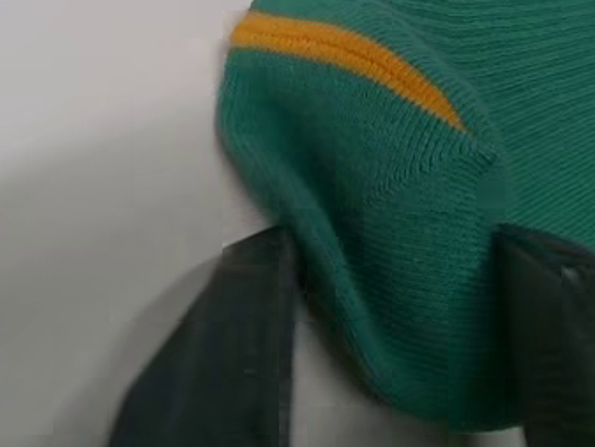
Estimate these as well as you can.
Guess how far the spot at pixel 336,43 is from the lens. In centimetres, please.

Around 9.9 centimetres.

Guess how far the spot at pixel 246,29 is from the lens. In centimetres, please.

Around 10.6 centimetres.

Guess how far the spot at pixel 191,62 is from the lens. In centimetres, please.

Around 11.7 centimetres.

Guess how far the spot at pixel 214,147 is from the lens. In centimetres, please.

Around 10.2 centimetres.

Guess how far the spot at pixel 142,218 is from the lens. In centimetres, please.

Around 10.3 centimetres.

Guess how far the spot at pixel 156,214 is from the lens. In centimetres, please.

Around 10.4 centimetres.

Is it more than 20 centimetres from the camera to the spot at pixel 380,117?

no

